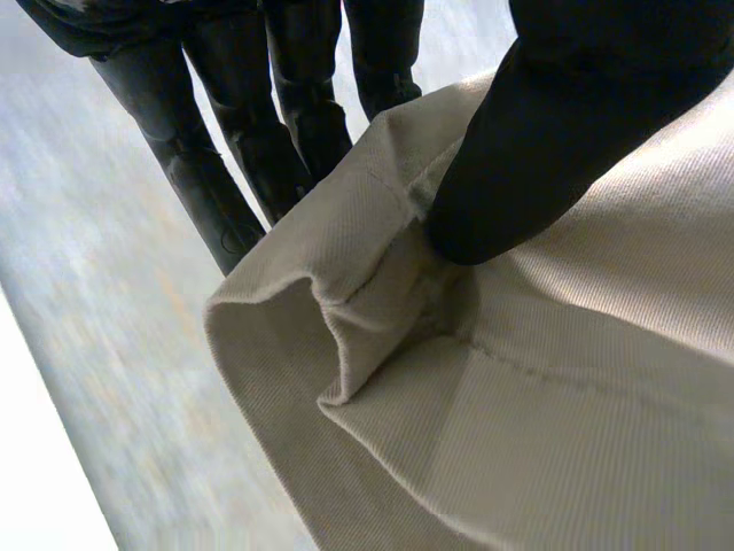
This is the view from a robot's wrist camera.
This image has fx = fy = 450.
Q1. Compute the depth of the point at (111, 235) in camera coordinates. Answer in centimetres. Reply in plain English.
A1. About 71.5cm.

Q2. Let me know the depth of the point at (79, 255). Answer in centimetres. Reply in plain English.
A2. The depth is 70.4cm.

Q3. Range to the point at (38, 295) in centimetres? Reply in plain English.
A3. It's roughly 68.9cm from the lens.

